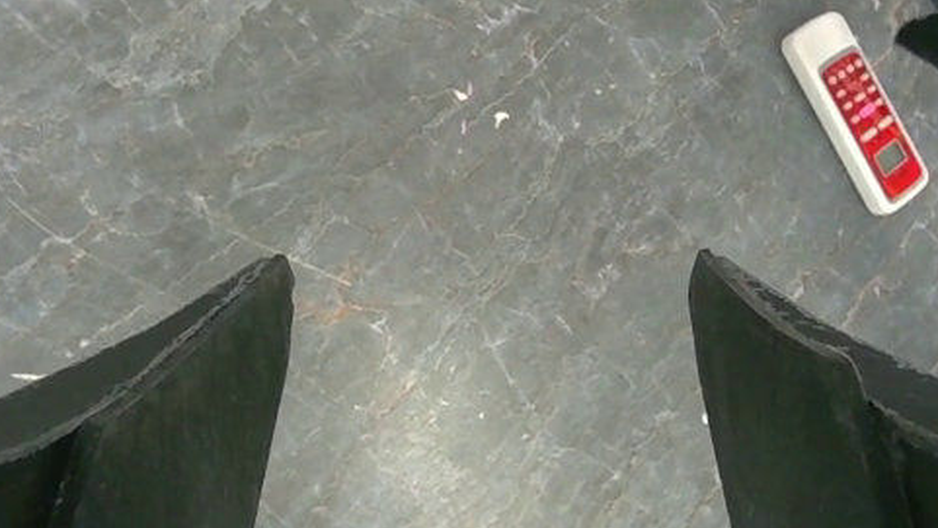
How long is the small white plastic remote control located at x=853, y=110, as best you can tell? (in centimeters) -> ~13.3 centimeters
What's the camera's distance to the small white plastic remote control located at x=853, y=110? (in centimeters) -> ~54.2 centimeters
